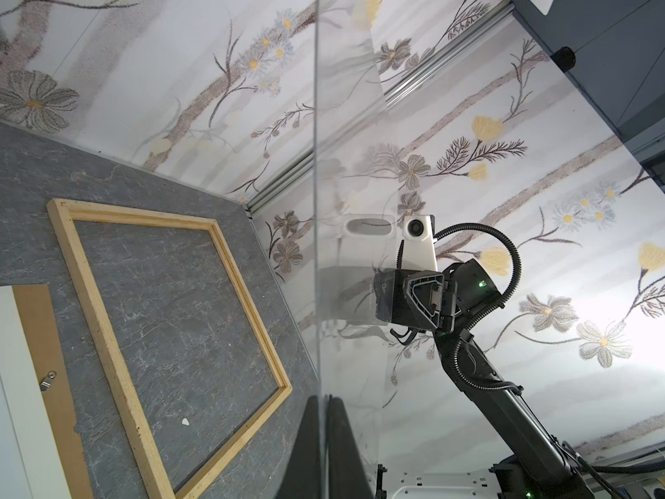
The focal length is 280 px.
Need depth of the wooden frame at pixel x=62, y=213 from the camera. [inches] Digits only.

15.6

